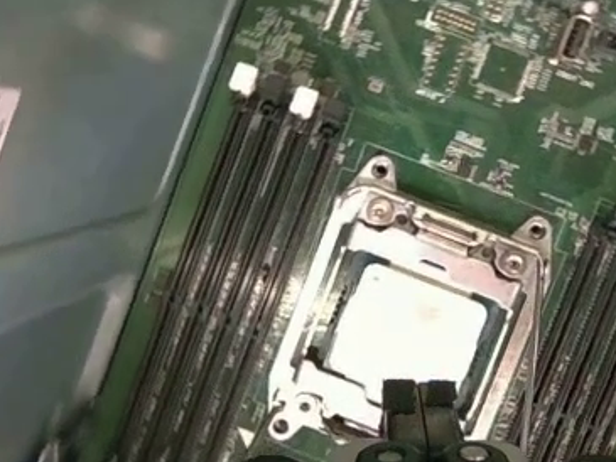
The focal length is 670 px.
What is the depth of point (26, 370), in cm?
17.8
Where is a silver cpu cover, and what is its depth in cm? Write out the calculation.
Location: (421, 295)
Edge pixels: (303, 288), (519, 366)
Apparent size = √((519 − 303)² + (366 − 288)²) = 230 px
Physical size ≈ 7.6 cm
Depth = focal length × physical size / apparent size = 670 × 7.6 / 230 = 22.1 cm
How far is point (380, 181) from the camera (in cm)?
22.3
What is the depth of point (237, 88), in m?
0.209
